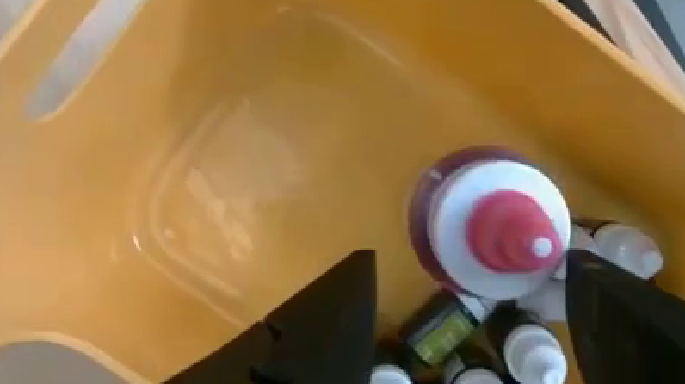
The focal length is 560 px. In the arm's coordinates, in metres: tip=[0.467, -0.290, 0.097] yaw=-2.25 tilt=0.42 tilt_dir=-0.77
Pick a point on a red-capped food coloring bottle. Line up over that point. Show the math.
Red-capped food coloring bottle: at (493, 228)
Going straight down, the gripper lands at: (477, 270)
Error right in the image ~ 0.002 m
Error up in the image ~ 0.008 m
Image right, in the arm's axes = (cos(yaw), sin(yaw)) = (cos(-2.25), sin(-2.25)) = (-0.628, -0.778)
Image up, in the arm's axes = (-sin(yaw), cos(yaw)) = (0.778, -0.628)
Move = error right * image right + error up * image up = 0.002 * (-0.628, -0.778) + 0.008 * (0.778, -0.628) = (0.005, -0.007) m
Target = tip + move = (0.467, -0.290) + (0.005, -0.007) = (0.472, -0.297) m
Length of the move = sqrt(0.005**2 + (-0.007)**2) = 0.009 m
Lined up before the move (within 0.02 m)? 0.009 < 0.02, so yes
